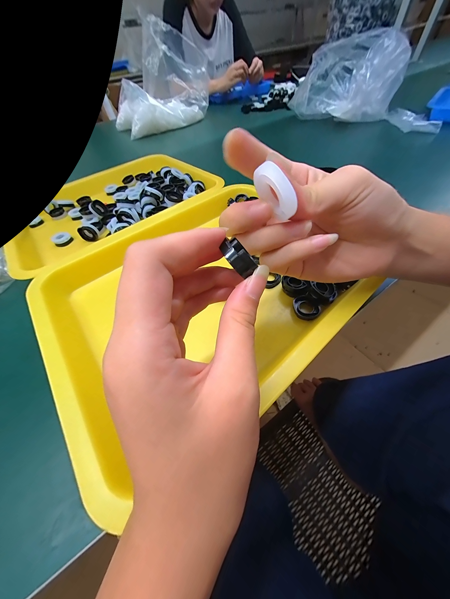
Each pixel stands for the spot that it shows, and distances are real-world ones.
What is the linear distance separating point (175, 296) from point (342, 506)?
34.4 centimetres

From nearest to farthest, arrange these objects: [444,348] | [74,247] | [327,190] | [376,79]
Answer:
[327,190] → [74,247] → [376,79] → [444,348]

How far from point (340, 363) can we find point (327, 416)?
66.7 cm

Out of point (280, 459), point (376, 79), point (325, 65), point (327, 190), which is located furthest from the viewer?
point (325, 65)

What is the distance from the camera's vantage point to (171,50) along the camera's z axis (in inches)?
25.04

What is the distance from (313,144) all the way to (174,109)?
0.468 metres

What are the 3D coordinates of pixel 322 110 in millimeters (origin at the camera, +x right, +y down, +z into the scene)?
(261, -508, 533)

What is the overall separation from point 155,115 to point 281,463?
1.002 meters

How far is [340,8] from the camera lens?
932 mm

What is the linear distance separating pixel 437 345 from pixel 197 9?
1726 millimetres

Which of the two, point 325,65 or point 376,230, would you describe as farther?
point 325,65

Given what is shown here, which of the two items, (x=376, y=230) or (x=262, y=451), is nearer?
(x=376, y=230)

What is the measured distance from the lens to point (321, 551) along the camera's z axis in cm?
22.6

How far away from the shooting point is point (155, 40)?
2.079ft

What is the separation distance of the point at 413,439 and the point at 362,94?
648mm

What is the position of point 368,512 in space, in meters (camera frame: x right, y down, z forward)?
(0.177, 0.264, 0.245)

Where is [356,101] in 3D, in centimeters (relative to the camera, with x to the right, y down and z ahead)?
(30.2, -45.5, 45.7)

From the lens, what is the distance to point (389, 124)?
51.5cm

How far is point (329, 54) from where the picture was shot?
53.8cm

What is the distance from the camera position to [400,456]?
0.208 m

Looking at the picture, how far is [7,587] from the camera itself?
0.403ft

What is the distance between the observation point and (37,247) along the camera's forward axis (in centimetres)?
31.9

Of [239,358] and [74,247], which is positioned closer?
[239,358]
